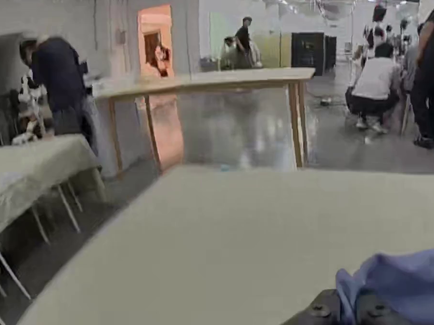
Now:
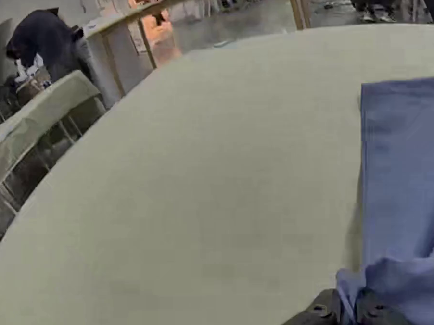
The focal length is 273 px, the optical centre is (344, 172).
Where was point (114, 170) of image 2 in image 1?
[134, 315]
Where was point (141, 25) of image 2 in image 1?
[147, 95]
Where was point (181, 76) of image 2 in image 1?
[184, 206]
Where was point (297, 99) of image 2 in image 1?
[291, 286]
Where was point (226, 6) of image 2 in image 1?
hidden
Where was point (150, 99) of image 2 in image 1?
[156, 227]
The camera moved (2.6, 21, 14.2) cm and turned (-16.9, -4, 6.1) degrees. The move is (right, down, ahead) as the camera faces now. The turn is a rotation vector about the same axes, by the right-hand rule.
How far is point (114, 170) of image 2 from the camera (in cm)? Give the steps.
In image 1: (134, 315)
Lens distortion: too large to triangulate
Depth by eye ≈ 37.4 cm
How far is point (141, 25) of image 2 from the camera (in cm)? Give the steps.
In image 1: (147, 95)
Lens distortion: too large to triangulate
Depth by eye ≈ 180.6 cm
